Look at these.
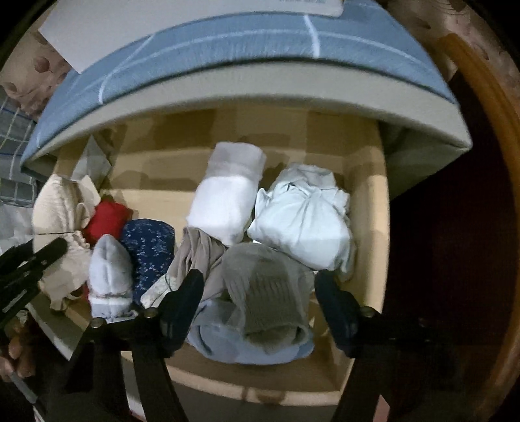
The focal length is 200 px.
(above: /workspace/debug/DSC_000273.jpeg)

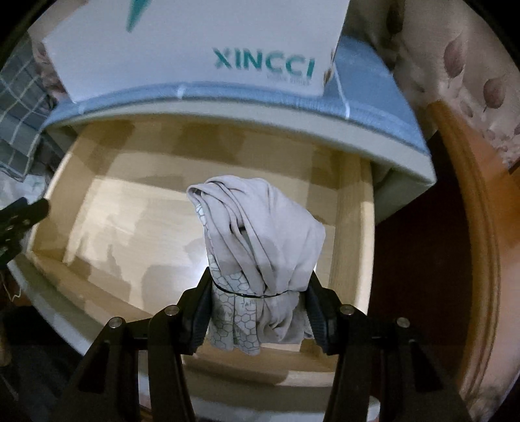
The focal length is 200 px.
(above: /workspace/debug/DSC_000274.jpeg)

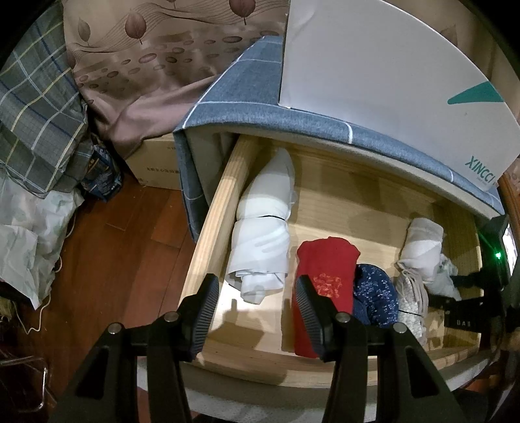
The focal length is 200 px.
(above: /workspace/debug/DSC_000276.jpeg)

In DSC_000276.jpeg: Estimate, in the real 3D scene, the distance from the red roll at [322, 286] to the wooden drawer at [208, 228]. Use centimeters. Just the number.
11.8

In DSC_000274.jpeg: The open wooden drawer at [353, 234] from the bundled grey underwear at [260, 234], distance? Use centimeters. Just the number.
13.2

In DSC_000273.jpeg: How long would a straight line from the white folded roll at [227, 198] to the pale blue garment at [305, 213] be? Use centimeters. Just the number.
8.3

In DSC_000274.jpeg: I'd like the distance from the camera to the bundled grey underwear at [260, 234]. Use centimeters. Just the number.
8.5

